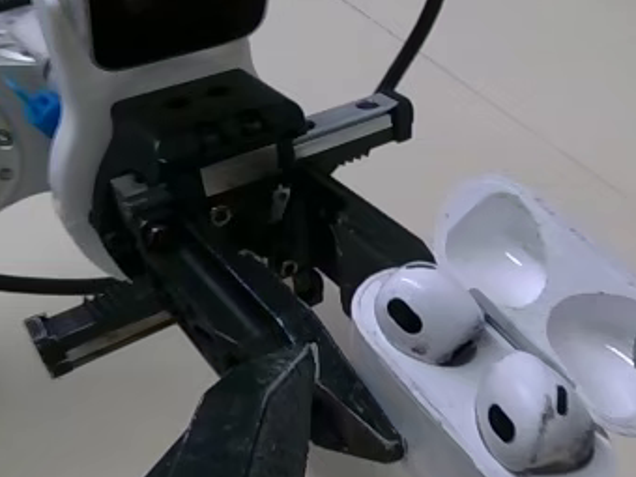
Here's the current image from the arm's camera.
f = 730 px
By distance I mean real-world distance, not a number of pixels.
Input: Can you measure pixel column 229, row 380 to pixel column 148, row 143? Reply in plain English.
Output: I get 9.3 cm.
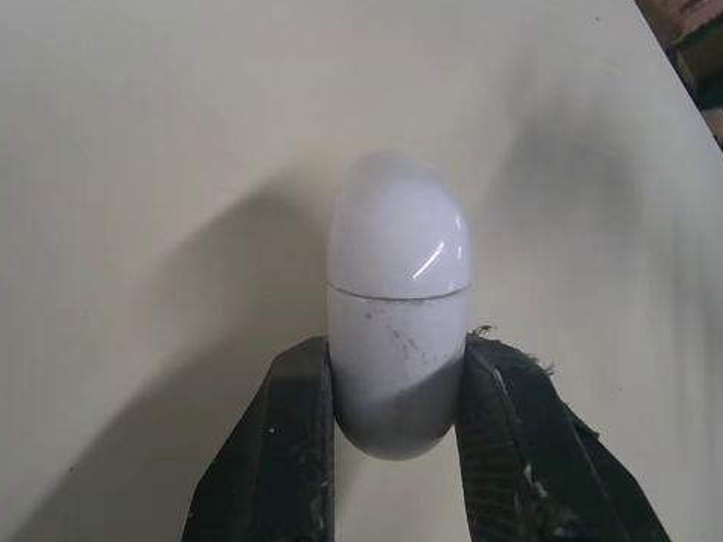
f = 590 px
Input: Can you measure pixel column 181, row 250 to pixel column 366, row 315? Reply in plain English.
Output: I get 4.8 cm.
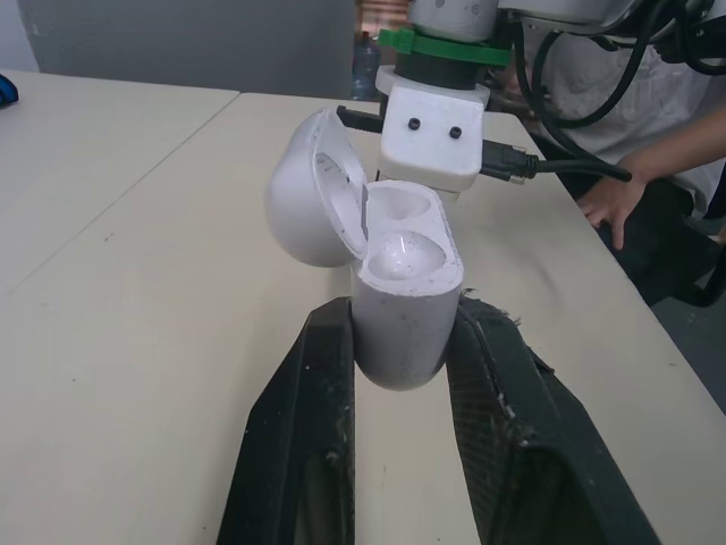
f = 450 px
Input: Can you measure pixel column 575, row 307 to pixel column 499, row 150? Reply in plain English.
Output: I get 11.7 cm.
